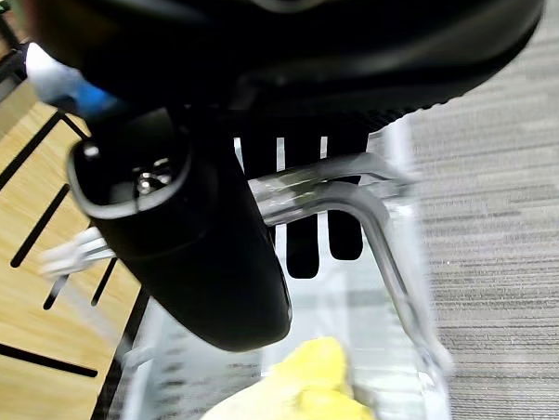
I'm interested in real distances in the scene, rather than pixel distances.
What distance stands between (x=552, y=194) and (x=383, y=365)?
0.67 meters

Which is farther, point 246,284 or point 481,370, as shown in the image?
point 481,370

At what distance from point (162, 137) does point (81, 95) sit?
17mm

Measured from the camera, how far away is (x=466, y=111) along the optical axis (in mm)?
913

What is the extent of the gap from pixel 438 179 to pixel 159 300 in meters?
0.86

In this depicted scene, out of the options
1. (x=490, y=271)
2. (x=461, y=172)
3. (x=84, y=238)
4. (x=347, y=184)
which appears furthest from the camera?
(x=461, y=172)

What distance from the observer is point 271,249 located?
70mm

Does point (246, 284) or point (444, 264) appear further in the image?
point (444, 264)

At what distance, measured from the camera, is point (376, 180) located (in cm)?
9.7

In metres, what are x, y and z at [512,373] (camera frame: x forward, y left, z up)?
(0.476, -0.409, -0.286)

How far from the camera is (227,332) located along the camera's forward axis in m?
0.07

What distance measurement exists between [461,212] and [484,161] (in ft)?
0.62

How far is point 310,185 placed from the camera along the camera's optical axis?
0.299ft

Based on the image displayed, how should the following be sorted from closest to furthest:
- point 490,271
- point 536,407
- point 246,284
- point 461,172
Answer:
point 246,284, point 536,407, point 490,271, point 461,172

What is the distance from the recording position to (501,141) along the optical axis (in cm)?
78.9

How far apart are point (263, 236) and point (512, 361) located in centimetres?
64.9

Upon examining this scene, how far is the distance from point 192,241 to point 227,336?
0.04 meters

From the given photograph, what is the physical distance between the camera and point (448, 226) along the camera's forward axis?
681 millimetres

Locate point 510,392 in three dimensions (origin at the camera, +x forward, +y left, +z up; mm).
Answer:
(460, -394, -312)

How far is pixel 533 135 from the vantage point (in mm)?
772

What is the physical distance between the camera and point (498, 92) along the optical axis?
36.22 inches

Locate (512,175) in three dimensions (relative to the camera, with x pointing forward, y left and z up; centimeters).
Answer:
(71.5, -59.0, 8.8)

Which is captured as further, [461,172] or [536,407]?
[461,172]
